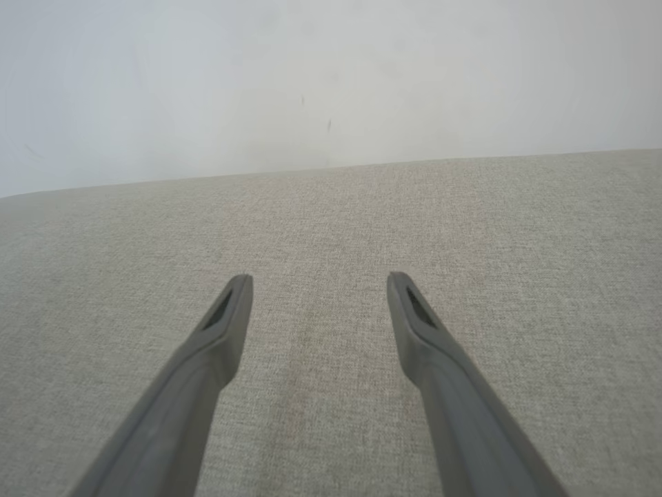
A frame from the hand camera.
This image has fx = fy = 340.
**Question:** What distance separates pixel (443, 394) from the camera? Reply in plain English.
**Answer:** Approximately 7 centimeters.

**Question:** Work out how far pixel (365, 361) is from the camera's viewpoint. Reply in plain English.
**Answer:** The depth is 14 centimeters.

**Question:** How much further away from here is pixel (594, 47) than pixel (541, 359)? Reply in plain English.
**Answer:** 25 centimeters, approximately.

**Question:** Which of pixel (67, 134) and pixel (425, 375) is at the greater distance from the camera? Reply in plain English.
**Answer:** My answer is pixel (67, 134).

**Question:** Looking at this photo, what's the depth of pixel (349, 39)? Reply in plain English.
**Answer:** Its depth is about 42 centimeters.

